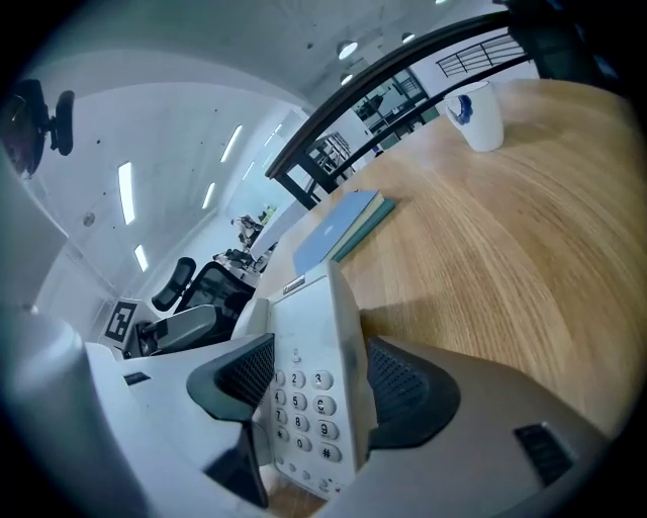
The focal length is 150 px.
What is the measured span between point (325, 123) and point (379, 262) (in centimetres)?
60.8

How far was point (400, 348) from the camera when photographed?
0.064m

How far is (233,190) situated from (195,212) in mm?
1564

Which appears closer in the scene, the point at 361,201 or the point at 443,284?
the point at 443,284

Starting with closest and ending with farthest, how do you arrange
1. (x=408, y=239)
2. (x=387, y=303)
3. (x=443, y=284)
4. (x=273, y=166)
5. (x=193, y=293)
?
(x=443, y=284), (x=387, y=303), (x=408, y=239), (x=273, y=166), (x=193, y=293)

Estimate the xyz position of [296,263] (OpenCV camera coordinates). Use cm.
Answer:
(-5.3, 0.8, 32.3)

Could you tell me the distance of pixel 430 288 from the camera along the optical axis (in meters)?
0.120

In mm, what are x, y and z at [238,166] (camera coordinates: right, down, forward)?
(-2641, -2953, 4046)

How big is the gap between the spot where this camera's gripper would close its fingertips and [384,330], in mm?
74

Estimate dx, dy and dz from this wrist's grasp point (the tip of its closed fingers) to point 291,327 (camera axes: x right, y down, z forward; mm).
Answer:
(-18, 3, 13)

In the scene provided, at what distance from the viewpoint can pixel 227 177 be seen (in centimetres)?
421.5

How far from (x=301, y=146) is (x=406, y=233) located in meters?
0.604

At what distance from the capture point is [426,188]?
19.2 cm

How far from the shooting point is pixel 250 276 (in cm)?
425.6

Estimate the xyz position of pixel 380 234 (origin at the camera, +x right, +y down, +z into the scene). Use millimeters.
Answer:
(88, -38, 217)

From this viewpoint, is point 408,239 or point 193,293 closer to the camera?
point 408,239

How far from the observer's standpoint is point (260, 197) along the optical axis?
15.313 feet

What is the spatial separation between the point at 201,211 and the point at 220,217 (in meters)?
0.718

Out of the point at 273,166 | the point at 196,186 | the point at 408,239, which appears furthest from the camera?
the point at 196,186

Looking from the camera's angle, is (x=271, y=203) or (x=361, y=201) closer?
(x=361, y=201)

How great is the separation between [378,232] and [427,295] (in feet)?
0.420

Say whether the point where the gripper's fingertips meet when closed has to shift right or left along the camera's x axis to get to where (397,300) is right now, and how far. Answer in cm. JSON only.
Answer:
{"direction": "right", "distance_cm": 8.2}

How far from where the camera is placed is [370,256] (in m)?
0.207

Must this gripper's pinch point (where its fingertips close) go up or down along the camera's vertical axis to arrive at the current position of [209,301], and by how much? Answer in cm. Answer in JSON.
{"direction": "down", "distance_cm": 21.1}

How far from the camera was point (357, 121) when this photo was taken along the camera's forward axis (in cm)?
446.0

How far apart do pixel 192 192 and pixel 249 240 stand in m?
2.577

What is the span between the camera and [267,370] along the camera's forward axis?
8.0 centimetres
